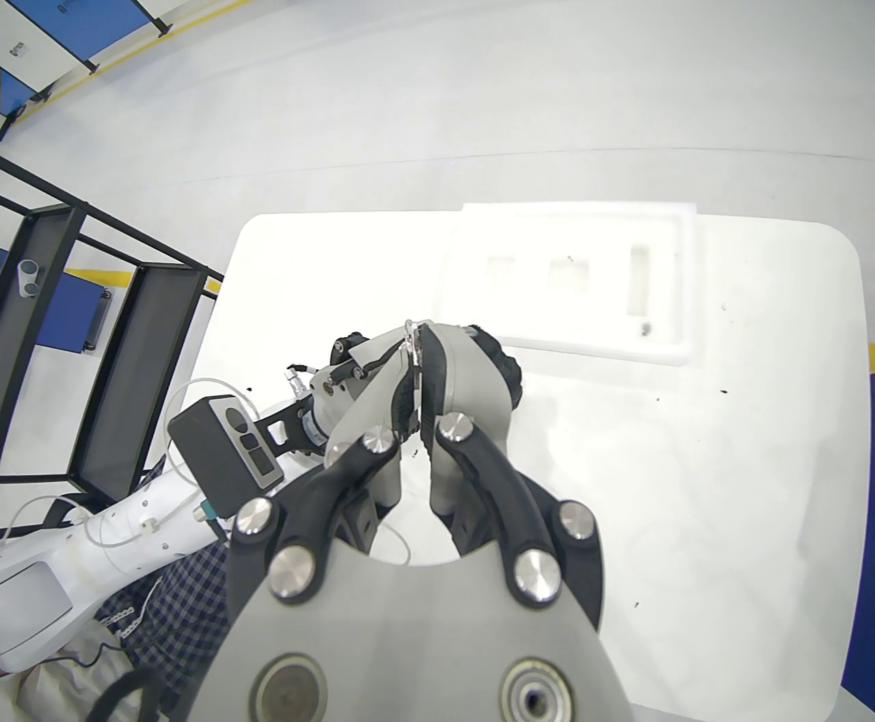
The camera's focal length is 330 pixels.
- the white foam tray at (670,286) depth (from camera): 39 centimetres
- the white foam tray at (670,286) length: 32 centimetres
